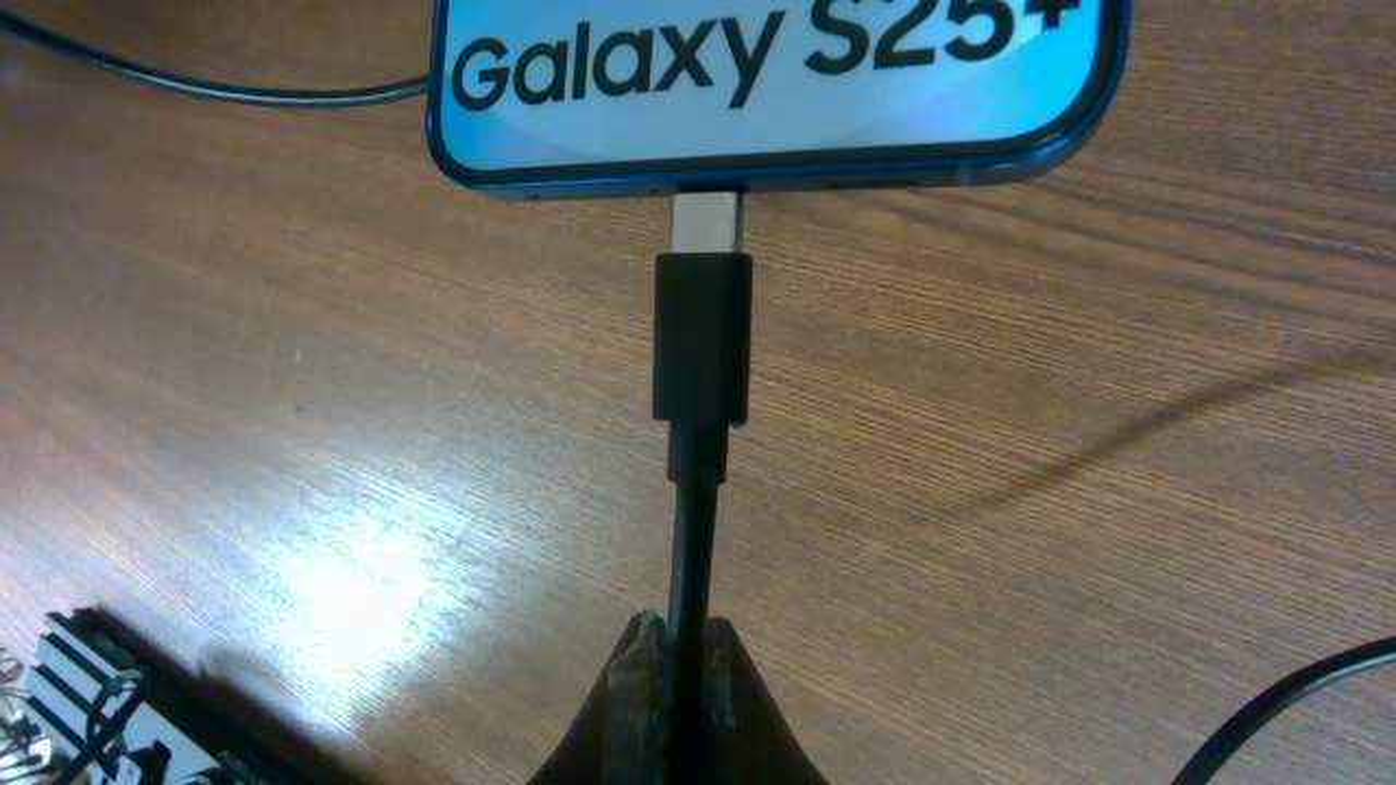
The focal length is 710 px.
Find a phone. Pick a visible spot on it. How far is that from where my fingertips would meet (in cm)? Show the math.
Where the fingertips would meet: at (690, 650), depth ≈ 9.5 cm
Phone: at (603, 97), depth ≈ 8.0 cm
Forward = object depth - fingertip depth = 8.0 - 9.5 = -1.5 cm
Right of the fingertips ≈ -1.0 cm
Down from the fingertips ≈ -6.8 cm
Straight-line distance = √(forward² + right² + down²) = √((-1.5)² + (-1.0)² + (-6.8)²) = 7.0 cm
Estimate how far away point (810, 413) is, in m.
0.270
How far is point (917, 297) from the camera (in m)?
0.259
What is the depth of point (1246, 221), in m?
0.222
